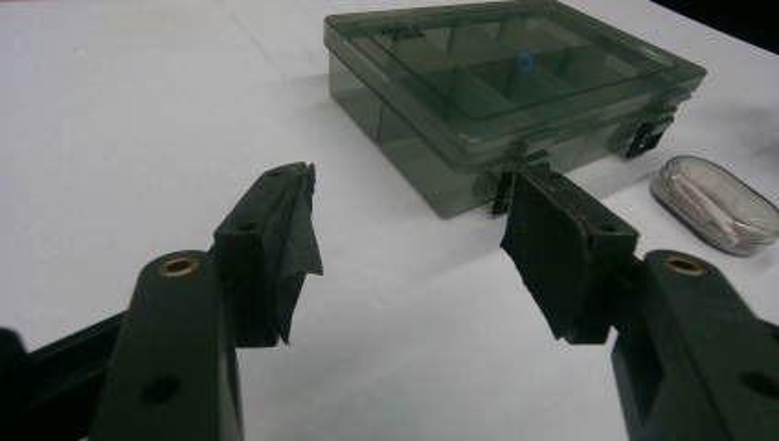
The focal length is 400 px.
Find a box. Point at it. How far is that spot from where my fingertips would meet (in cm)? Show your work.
Where the fingertips would meet: at (407, 203), depth ≈ 10.8 cm
Box: at (482, 87), depth ≈ 19.9 cm
Ahead = object depth - fingertip depth = 19.9 - 10.8 = 9.1 cm
Right of the fingertips ≈ 4.1 cm
Down from the fingertips ≈ -6.2 cm
Straight-line distance = sqrt(ahead^2 + right^2 + down^2) = sqrt(9.1^2 + 4.1^2 + (-6.2)^2) = 11.7 cm
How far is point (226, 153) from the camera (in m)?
0.207
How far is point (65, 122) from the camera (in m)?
0.205
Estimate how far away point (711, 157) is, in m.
0.275
